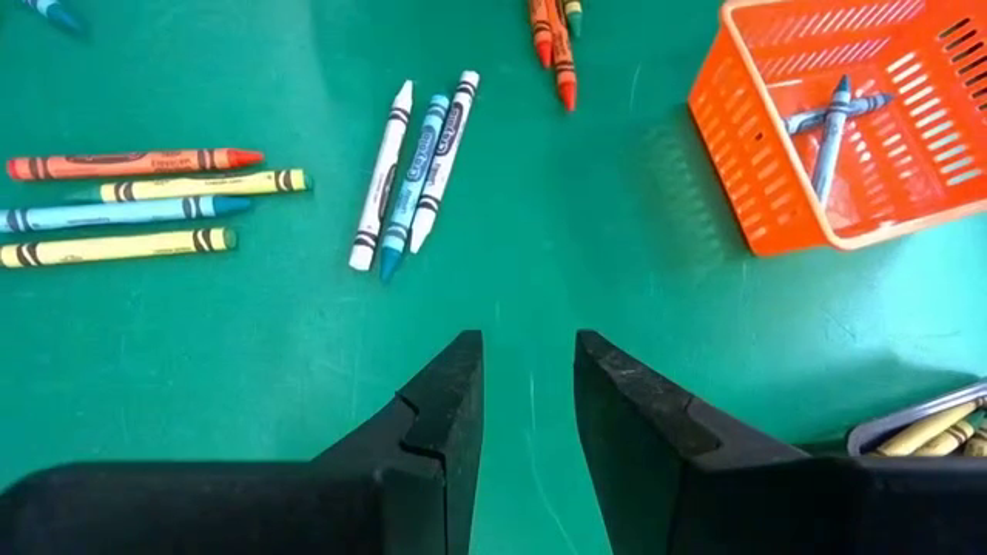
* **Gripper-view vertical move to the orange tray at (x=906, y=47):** up
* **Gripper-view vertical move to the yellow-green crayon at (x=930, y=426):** down
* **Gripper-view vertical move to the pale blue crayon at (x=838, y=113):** up
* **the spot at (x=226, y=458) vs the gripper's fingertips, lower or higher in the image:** lower
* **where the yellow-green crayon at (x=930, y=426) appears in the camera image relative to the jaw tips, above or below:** below
